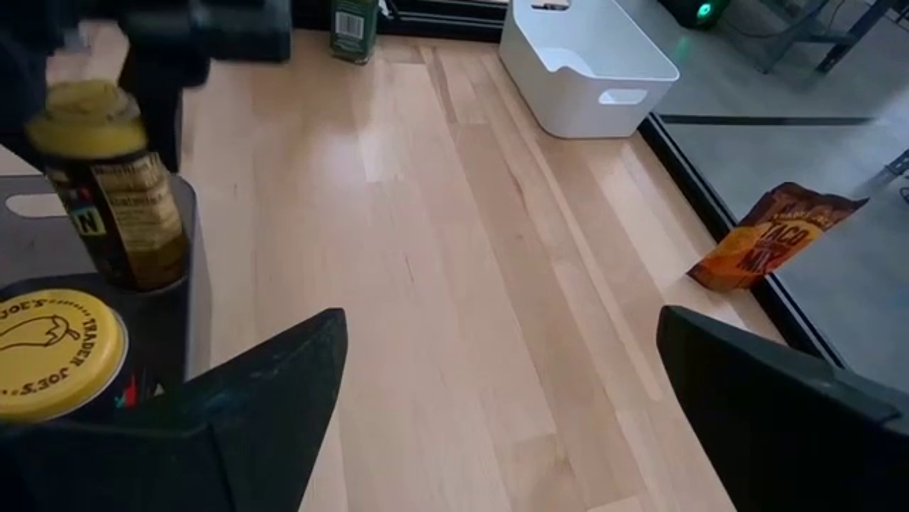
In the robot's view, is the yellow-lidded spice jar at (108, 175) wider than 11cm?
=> no
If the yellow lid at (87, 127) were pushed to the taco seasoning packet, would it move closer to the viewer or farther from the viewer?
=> farther
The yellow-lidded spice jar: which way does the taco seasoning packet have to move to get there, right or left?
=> left
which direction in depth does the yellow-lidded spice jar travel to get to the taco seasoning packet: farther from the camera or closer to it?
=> farther
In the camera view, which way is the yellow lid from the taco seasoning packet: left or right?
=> left
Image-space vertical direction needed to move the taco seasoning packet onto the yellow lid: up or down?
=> up
